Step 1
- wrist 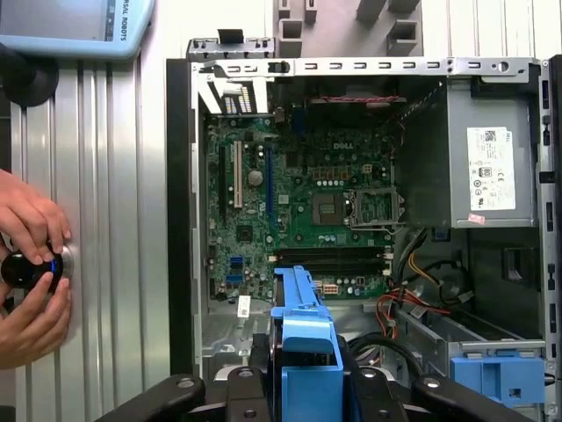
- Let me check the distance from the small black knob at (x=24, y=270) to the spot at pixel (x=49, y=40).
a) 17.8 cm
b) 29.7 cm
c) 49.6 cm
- b)
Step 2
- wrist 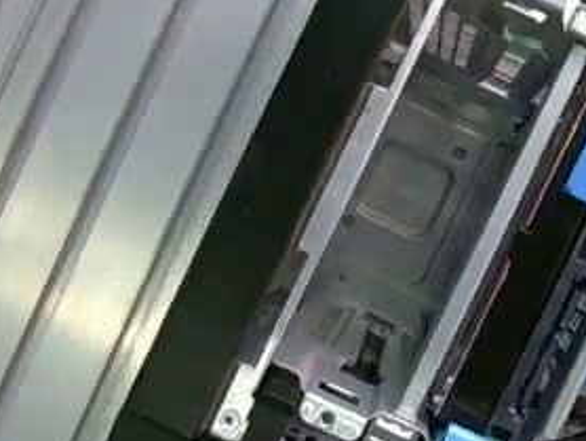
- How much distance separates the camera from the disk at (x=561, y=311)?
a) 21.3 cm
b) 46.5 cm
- a)
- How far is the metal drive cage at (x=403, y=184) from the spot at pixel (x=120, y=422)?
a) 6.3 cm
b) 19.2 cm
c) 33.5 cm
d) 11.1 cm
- b)
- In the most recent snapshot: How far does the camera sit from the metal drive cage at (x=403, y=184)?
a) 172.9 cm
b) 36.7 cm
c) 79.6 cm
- b)
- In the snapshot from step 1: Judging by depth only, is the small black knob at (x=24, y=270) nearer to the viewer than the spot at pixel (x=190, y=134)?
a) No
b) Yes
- a)
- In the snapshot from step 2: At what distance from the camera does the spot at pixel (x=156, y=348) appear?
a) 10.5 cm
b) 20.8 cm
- b)
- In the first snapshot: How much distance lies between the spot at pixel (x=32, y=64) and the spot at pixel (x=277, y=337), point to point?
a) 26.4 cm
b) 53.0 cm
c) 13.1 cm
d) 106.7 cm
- b)
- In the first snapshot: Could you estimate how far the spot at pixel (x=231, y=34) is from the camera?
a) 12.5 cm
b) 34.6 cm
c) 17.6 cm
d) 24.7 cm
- b)
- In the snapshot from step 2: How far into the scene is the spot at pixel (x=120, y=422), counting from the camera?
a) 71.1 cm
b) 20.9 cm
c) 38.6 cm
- b)
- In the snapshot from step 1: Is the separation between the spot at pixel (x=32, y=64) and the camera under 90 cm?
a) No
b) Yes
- b)
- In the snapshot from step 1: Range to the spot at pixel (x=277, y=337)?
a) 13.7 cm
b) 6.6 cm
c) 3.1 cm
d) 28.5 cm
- a)
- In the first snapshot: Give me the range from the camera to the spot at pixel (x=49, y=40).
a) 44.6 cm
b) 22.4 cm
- a)
